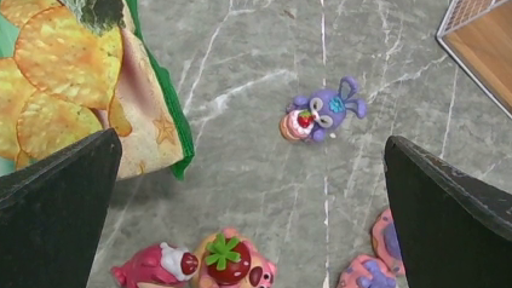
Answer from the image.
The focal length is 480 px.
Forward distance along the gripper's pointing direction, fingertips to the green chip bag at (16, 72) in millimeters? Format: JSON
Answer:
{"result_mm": 87}
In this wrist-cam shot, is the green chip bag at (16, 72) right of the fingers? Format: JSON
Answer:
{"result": false}
